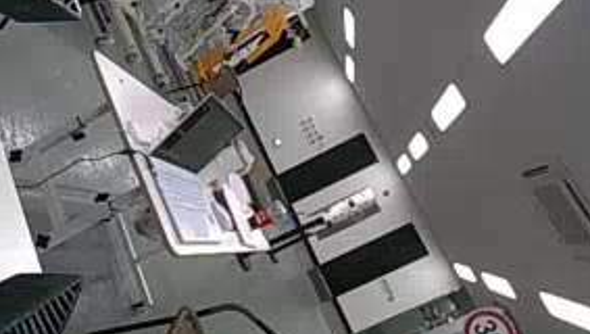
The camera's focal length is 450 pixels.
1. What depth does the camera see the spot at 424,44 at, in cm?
512 centimeters
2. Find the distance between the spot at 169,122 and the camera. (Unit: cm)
154 centimeters
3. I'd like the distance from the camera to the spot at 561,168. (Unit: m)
3.76 meters
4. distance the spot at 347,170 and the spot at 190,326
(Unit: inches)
285 inches
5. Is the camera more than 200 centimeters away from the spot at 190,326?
no
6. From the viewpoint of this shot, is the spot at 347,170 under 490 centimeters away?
no
